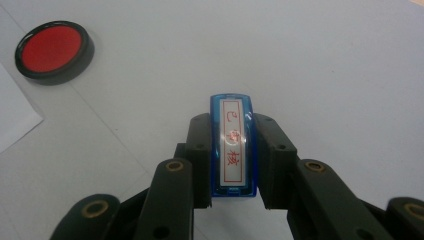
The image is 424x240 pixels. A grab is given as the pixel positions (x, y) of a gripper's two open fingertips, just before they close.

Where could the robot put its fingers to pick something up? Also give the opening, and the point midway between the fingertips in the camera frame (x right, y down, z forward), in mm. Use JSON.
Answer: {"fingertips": [[16, 84], [96, 27]], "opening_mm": 90, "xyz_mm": [-150, -64, 212]}

